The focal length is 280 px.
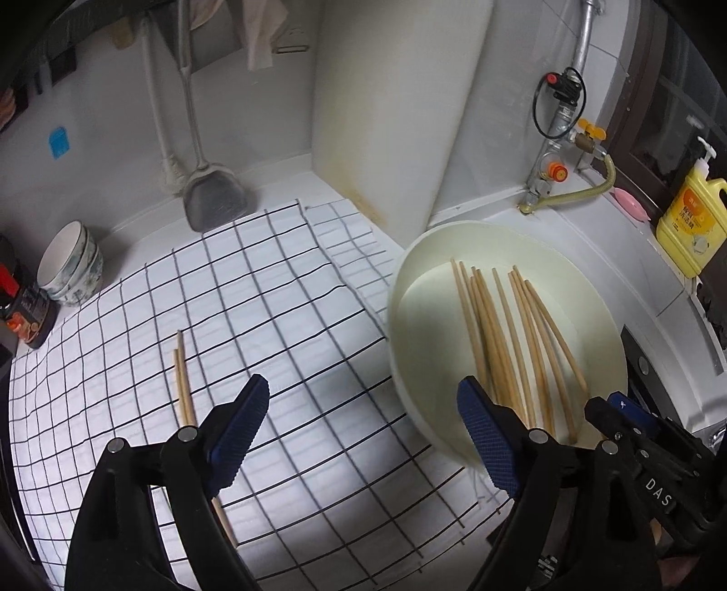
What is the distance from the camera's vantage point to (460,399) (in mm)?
109

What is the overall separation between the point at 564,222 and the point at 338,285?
1.531 ft

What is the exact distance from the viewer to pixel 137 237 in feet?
1.14

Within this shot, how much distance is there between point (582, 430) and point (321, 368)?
297 millimetres

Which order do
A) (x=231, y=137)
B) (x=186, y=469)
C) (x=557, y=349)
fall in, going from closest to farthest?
(x=186, y=469) → (x=557, y=349) → (x=231, y=137)

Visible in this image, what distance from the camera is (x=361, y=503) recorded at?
0.643 ft

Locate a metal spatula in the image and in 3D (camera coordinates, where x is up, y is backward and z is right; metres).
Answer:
(210,200), at (0.141, -0.320, -0.209)

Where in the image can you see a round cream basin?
(409, 272)

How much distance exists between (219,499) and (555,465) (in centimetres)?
25.9

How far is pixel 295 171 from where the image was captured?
18.33 inches

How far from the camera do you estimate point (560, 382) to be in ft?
0.81

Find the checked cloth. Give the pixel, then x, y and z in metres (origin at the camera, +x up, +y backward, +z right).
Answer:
(273, 296), at (0.009, -0.310, -0.104)

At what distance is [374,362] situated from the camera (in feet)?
0.90

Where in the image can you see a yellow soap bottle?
(695, 219)

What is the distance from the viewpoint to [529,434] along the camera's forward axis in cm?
7.0

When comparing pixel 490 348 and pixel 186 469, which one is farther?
pixel 490 348

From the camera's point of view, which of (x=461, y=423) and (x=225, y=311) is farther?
(x=225, y=311)

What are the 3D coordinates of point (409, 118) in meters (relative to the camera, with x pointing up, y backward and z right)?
(0.205, -0.257, 0.051)

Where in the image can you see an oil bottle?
(22, 309)

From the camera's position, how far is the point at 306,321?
29.5 cm

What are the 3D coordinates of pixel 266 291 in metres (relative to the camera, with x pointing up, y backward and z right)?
(0.014, -0.314, -0.114)

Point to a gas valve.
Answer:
(588, 132)

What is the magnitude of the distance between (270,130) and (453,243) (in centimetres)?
34.6
